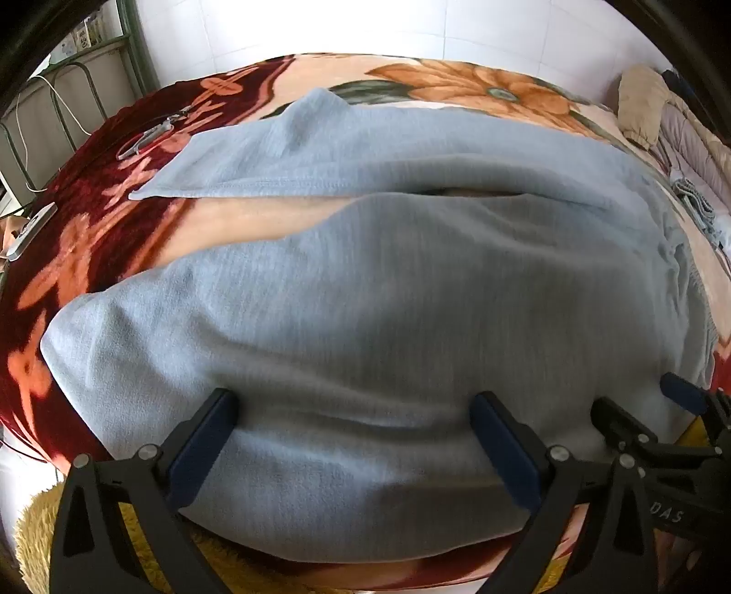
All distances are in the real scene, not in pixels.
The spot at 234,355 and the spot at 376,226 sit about 0.090 m from each other.
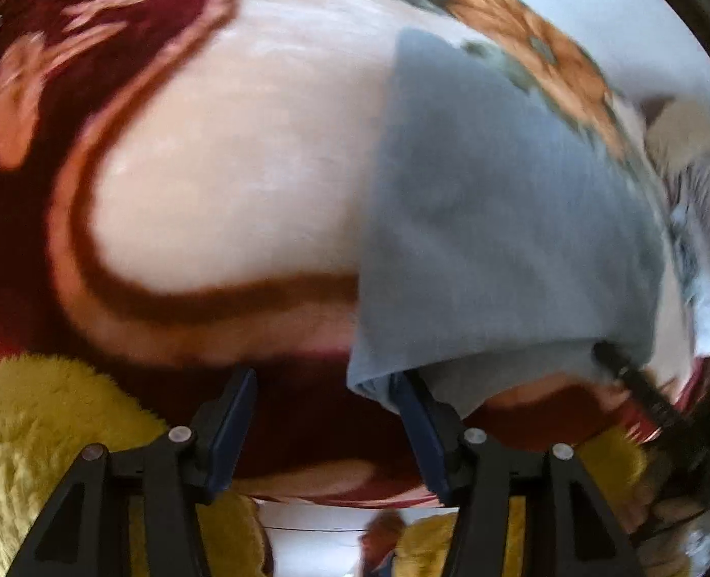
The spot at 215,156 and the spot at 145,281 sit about 0.063 m from each other.
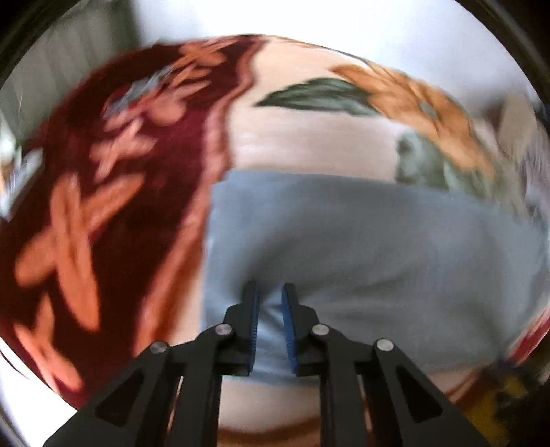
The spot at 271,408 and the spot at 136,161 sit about 0.246 m from each other.
